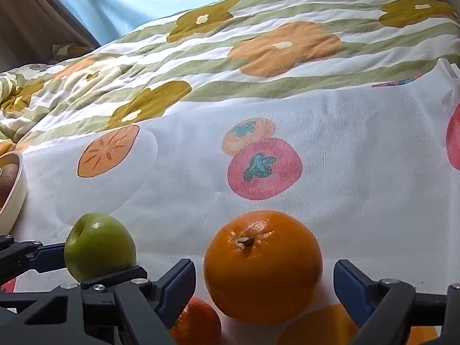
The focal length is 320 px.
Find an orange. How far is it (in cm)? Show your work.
Location: (263, 262)
Opposite edges: (203, 266), (322, 266)
Span in the image = 322 - 203 = 119 px
Real span ≈ 5.2 cm
Distance = focal length · real span / span in the image = 320 · 5.2 / 119 = 14.0 cm
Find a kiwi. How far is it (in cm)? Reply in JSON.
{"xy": [5, 175], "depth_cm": 29.8}
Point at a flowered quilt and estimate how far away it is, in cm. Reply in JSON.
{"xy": [314, 37], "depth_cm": 75.0}
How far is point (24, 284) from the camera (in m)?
0.235
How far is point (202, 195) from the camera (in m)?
0.247
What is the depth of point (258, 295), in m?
0.127
